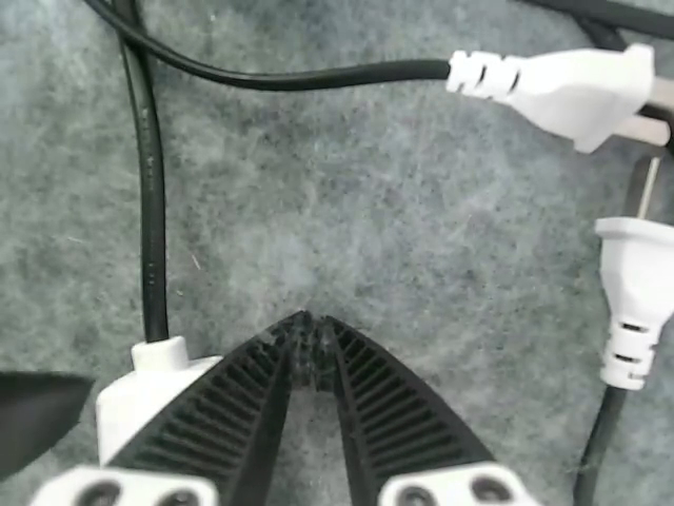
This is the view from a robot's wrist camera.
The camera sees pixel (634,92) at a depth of ten centimetres.
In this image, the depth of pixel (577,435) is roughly twelve centimetres.
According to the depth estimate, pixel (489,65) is ten centimetres from the camera.
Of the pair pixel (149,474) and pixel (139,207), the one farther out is pixel (139,207).
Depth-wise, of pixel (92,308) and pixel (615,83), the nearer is pixel (615,83).
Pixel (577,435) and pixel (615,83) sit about eight centimetres from each other.
